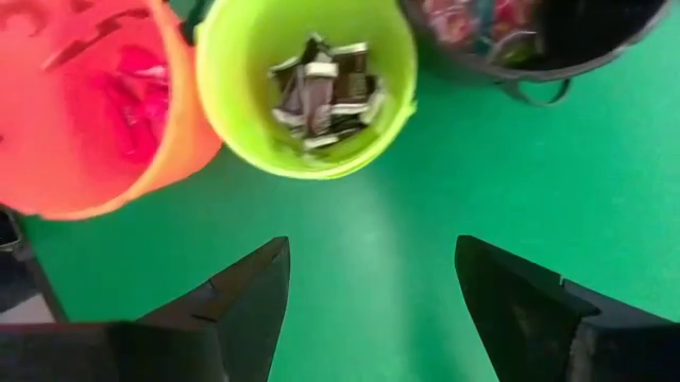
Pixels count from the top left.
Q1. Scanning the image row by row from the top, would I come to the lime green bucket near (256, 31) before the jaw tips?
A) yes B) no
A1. A) yes

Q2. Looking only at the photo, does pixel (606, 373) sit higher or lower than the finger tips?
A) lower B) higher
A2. A) lower

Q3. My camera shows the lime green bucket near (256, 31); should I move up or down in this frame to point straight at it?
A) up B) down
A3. A) up

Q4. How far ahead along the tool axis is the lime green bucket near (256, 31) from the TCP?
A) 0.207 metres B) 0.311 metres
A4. A) 0.207 metres

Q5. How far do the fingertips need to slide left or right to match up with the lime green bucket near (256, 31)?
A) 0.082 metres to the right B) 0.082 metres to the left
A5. B) 0.082 metres to the left

